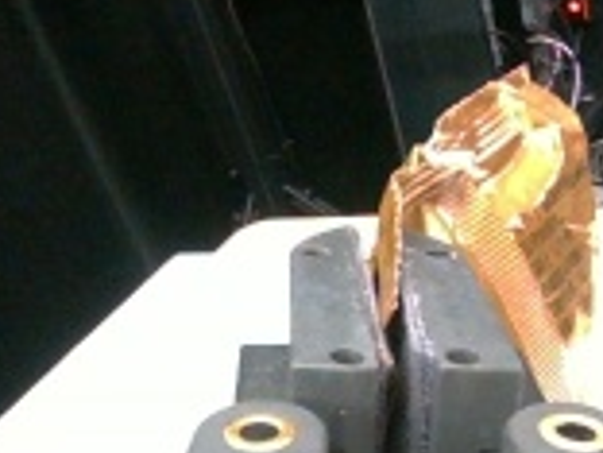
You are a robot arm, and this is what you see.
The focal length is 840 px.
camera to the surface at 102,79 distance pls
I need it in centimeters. I'd estimate 137 centimeters.
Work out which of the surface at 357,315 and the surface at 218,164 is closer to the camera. It's the surface at 357,315.
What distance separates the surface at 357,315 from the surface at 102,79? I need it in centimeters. Close to 135 centimeters.
